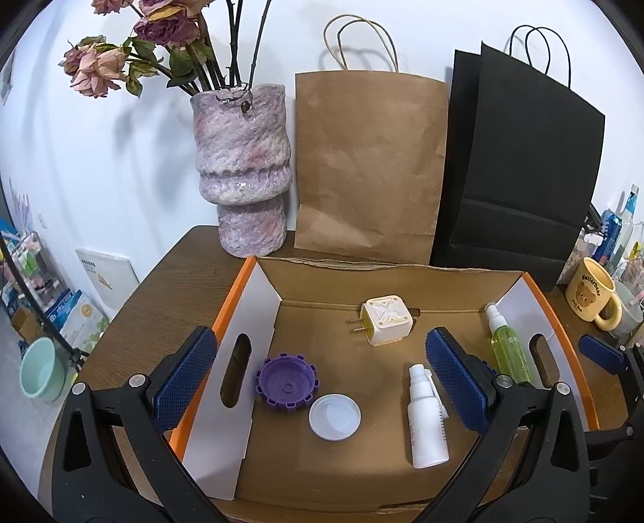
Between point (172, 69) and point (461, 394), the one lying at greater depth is point (172, 69).
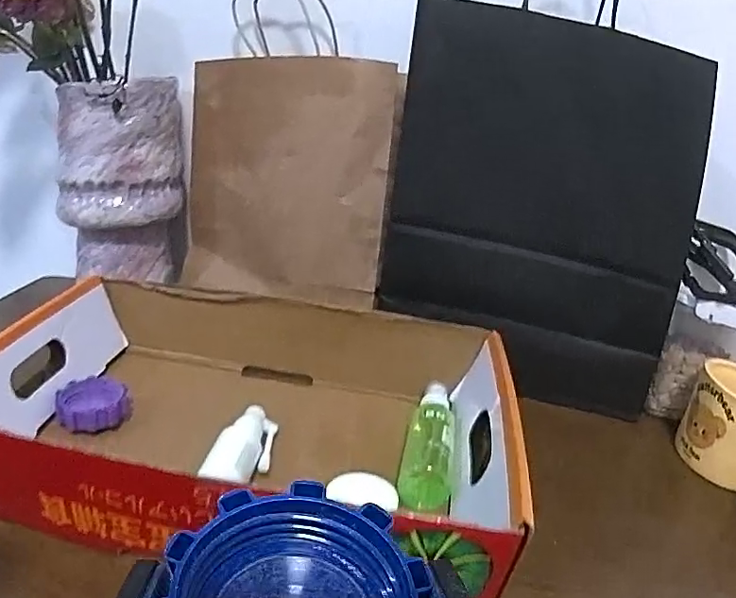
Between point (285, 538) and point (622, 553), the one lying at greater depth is point (622, 553).
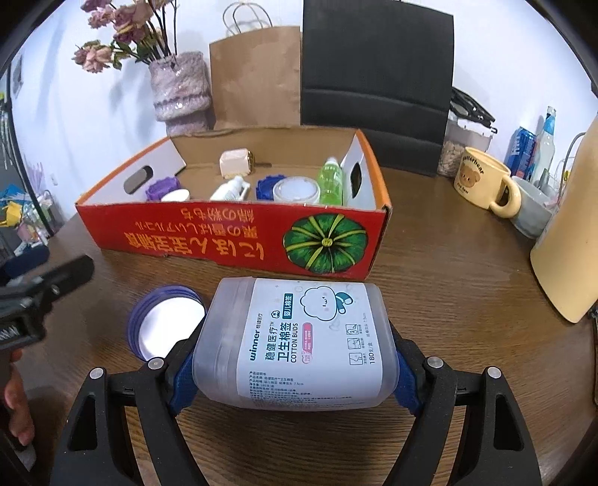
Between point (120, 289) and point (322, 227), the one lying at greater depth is point (120, 289).
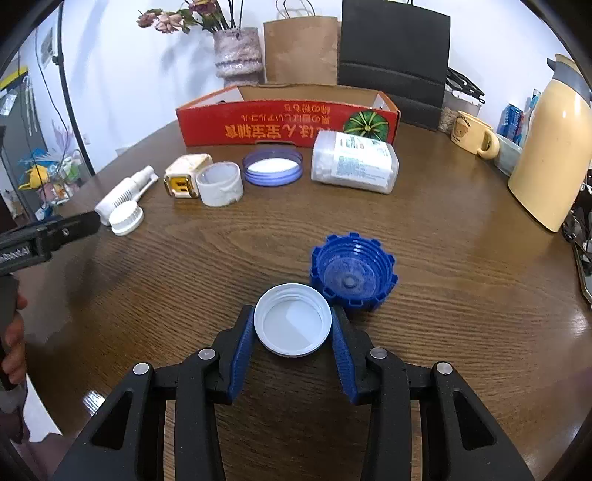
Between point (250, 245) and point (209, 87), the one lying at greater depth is point (209, 87).
